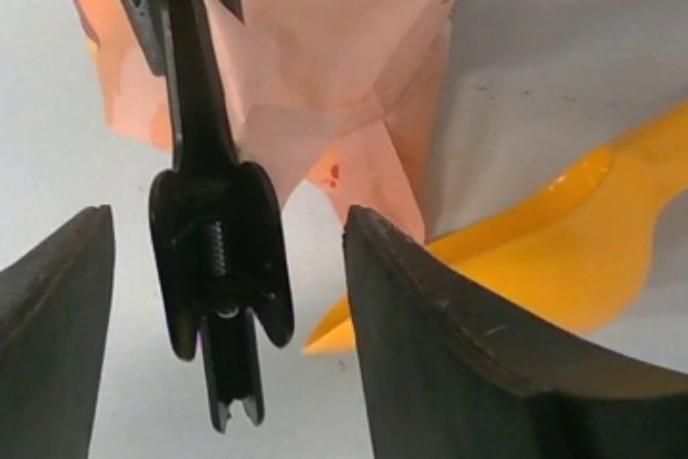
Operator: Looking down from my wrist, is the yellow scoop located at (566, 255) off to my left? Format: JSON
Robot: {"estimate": false}
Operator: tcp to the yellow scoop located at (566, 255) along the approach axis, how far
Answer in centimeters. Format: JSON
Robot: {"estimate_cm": 3.0}
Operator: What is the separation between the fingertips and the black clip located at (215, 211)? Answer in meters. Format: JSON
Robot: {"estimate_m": 0.007}
